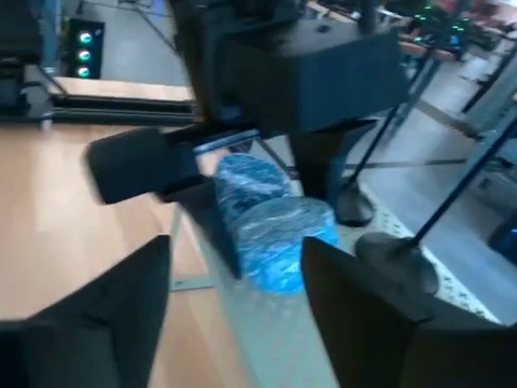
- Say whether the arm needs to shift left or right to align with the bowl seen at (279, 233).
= right
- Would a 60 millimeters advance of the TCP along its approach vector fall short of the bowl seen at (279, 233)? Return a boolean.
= True
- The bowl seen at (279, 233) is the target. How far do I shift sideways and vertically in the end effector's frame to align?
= Right by 32 millimeters and down by 40 millimeters
